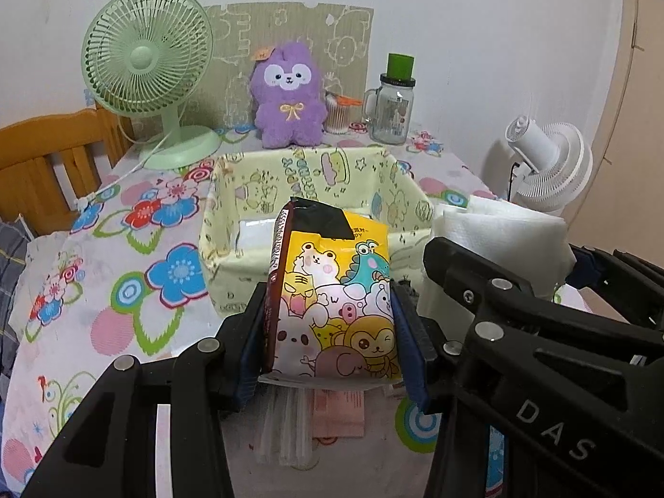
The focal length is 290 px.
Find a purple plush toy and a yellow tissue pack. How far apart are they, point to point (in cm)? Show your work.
Purple plush toy: pixel (288, 100), depth ≈ 50.8 cm
Yellow tissue pack: pixel (332, 301), depth ≈ 9.9 cm
Offset across the image ≈ 25.0 cm
Depth offset = 50.8 - 9.9 = 40.9 cm
Distance = sqrt(offset across the image^2 + depth offset^2) = sqrt(25.0^2 + 40.9^2) = 47.9 cm
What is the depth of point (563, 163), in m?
0.597
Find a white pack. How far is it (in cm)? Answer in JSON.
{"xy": [497, 234], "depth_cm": 10.1}
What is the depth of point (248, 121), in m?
0.635
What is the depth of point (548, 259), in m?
0.099
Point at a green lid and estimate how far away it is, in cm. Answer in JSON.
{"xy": [399, 67], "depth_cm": 50.1}
